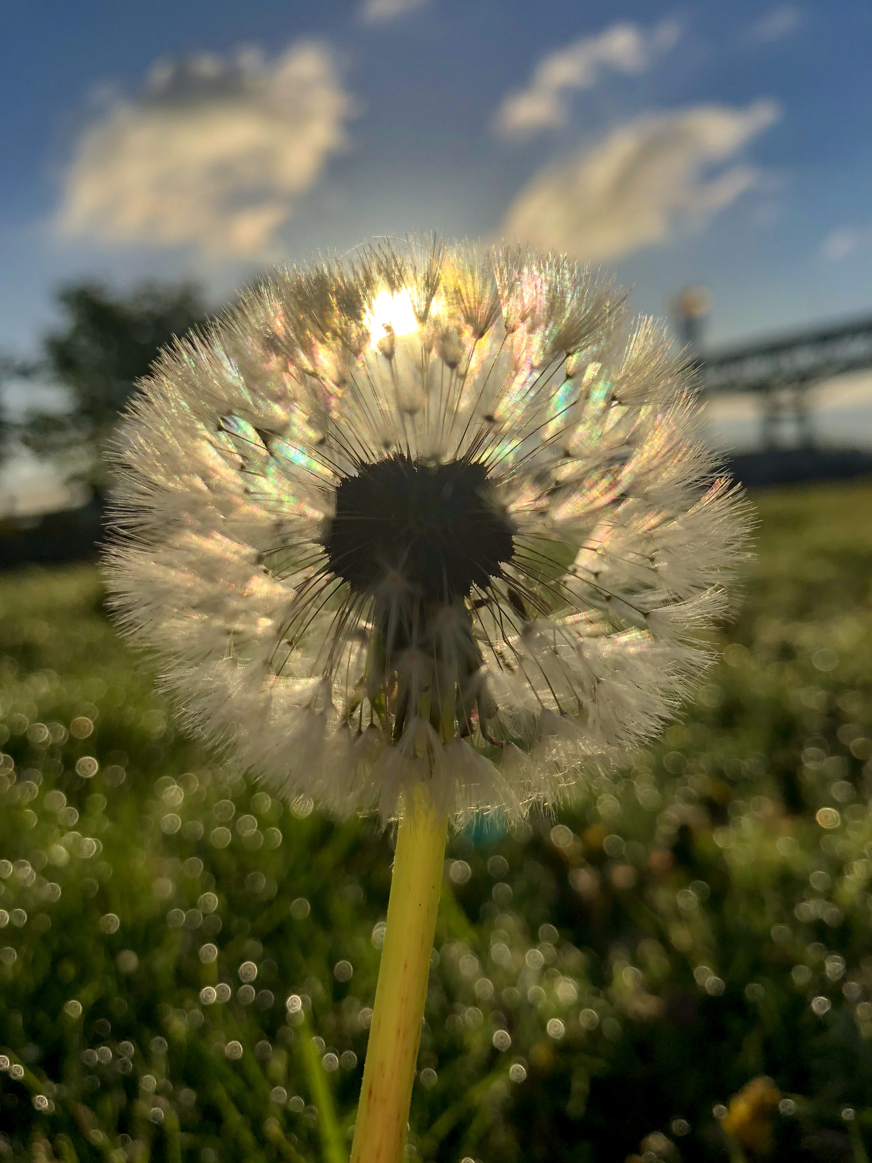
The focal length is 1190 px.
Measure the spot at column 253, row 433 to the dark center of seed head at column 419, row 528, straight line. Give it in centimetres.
1.7 centimeters
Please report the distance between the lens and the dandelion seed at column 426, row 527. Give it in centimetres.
8.1 centimeters
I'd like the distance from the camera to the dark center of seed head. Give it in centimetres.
8.1 centimeters
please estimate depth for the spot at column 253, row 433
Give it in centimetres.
8.9 centimeters
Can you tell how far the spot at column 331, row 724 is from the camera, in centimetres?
8.5 centimeters
